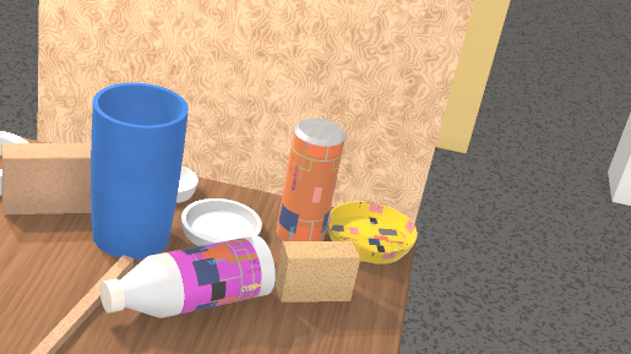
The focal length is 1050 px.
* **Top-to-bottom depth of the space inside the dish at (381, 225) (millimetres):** 16
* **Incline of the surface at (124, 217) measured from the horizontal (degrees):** 87
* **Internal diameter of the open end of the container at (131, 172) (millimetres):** 83
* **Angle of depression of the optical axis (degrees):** 30
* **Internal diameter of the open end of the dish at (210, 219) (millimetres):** 77
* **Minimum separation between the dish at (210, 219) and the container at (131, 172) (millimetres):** 14
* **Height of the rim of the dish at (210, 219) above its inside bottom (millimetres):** 11
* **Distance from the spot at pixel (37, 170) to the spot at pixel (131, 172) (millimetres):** 133
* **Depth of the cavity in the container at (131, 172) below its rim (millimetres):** 153
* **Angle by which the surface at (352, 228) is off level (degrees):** 0
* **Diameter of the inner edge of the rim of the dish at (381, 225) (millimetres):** 97
